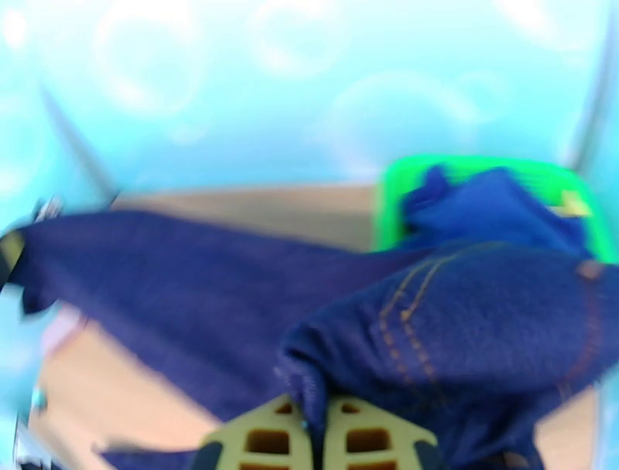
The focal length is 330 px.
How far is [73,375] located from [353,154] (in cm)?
74.0

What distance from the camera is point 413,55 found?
17.06 inches

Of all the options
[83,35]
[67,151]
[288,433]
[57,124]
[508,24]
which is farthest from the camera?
[67,151]

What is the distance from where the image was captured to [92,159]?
722mm

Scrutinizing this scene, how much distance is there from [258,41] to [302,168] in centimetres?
29.3

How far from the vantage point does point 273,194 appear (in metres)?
0.641

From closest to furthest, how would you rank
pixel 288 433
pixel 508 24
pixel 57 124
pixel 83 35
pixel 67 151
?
pixel 288 433 < pixel 508 24 < pixel 83 35 < pixel 57 124 < pixel 67 151

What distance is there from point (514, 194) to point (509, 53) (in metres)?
0.244

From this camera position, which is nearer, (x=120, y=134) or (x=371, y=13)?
(x=371, y=13)

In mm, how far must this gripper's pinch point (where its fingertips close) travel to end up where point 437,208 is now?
385

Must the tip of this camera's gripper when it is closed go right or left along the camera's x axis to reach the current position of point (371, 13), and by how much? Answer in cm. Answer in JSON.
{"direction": "right", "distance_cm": 7.7}

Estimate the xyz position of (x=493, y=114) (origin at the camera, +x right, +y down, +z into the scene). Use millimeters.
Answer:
(312, -228, 482)

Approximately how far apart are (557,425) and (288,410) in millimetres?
449

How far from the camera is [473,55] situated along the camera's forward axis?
404 mm

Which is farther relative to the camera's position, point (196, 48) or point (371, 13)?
point (196, 48)

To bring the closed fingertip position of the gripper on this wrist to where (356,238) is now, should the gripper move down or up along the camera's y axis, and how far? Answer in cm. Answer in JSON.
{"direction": "up", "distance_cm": 5.6}

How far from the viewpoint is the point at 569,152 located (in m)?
0.481

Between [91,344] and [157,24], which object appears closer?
[157,24]

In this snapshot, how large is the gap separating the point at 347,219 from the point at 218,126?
1.074 feet

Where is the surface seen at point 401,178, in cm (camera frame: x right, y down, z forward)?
(12.8, -9.8, 48.7)

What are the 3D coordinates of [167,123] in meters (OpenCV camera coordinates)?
(-0.330, -0.262, 0.623)

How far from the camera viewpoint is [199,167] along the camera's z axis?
0.725 m

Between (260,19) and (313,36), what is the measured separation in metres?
0.092

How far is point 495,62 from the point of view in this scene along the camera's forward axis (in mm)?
400

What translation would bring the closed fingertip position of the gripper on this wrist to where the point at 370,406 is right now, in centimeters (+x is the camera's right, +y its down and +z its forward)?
(1.2, -0.6, -1.2)

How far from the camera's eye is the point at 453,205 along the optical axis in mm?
399

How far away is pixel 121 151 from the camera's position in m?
0.709
